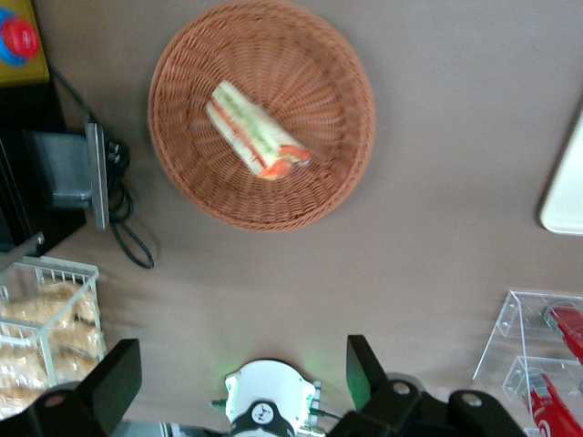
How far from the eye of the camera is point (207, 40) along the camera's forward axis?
1.465ft

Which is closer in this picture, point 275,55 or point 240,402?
point 275,55

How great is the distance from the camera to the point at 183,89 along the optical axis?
479 mm

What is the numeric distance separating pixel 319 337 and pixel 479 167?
1.346 feet

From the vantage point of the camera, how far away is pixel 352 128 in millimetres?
475

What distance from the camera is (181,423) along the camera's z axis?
844 mm

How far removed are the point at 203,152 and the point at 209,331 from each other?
1.211 feet

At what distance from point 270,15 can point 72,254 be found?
1.758 feet

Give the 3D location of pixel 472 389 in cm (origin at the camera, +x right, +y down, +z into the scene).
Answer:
(35.7, 33.3, 70.3)

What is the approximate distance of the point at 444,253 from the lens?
573 millimetres

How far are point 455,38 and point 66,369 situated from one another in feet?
2.816

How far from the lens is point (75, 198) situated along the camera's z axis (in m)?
0.528

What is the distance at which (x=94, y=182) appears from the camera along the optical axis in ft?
1.617

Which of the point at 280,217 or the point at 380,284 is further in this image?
the point at 380,284

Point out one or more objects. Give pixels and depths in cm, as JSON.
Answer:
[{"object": "sandwich", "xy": [254, 141], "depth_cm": 40.8}, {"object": "basket", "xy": [318, 81], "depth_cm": 46.7}]

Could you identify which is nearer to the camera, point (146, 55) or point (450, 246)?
point (146, 55)

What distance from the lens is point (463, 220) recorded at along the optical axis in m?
0.544

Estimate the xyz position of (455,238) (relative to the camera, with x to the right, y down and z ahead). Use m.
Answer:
(0.256, 0.024, 0.559)
